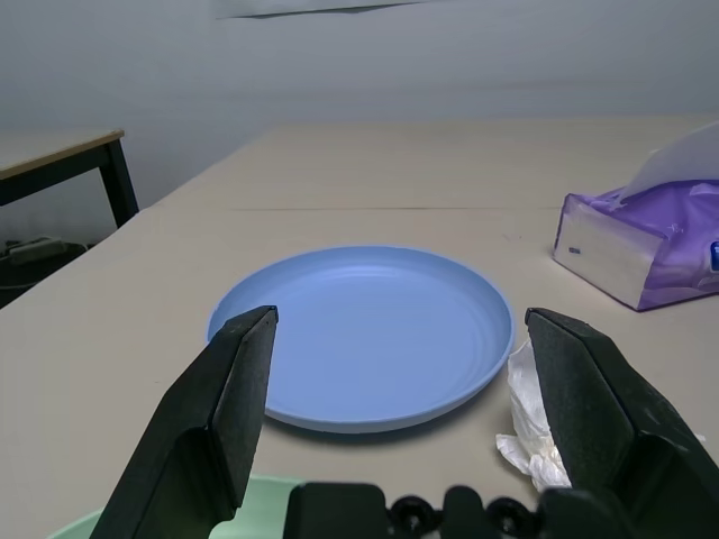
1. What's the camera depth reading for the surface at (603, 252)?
32.1 cm
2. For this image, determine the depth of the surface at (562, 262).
36.6 cm
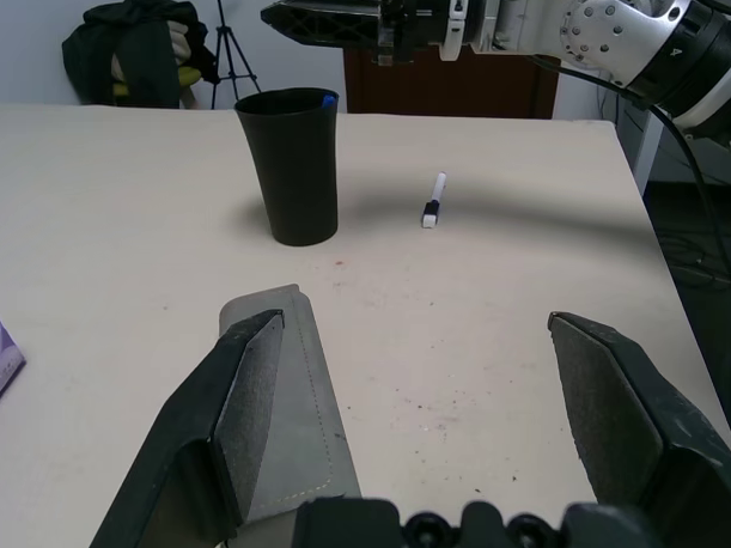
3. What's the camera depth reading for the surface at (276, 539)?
19.3 cm
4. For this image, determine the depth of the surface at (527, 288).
33.3 cm
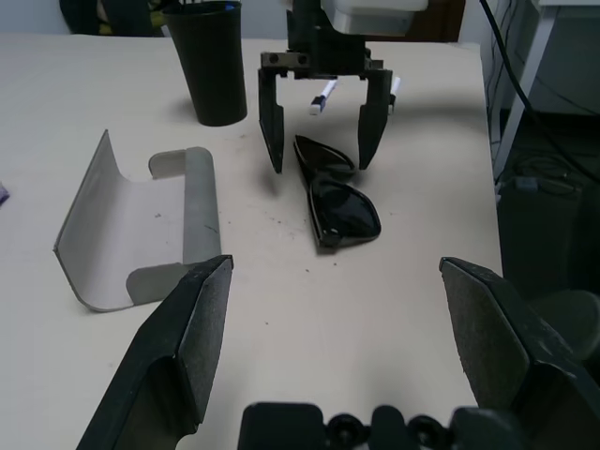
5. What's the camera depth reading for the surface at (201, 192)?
26.8 cm
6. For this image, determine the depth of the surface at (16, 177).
35.4 cm
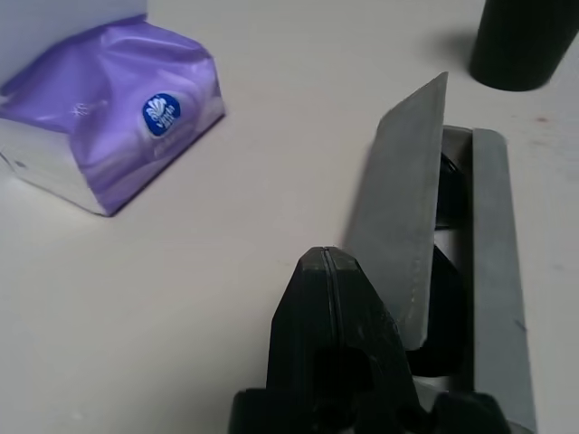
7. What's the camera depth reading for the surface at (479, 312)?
12.1 cm
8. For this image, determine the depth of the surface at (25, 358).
15.0 cm
